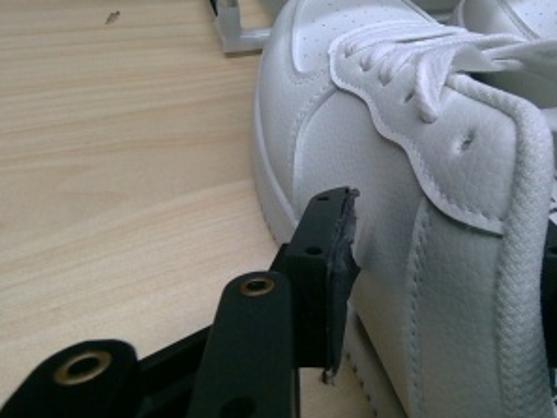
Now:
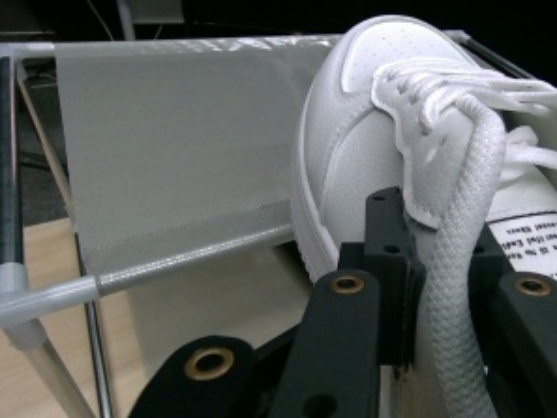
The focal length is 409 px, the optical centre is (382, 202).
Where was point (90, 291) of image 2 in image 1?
out of view
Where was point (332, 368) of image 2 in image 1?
on the gripper
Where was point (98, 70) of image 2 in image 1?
out of view
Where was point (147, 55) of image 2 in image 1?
out of view
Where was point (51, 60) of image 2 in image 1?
out of view
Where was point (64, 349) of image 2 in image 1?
out of view
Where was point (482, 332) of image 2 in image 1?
on the gripper
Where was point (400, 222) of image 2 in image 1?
on the gripper
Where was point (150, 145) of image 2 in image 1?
out of view
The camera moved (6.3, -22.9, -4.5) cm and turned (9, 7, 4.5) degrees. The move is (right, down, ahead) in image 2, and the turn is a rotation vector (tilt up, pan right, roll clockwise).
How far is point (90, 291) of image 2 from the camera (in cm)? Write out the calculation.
In image 1: out of view, so can't triangulate
Depth by eye ≈ 17.5 cm
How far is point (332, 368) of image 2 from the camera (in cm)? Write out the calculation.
In image 1: it moves with the camera, so can't triangulate
Depth by eye ≈ 5.4 cm
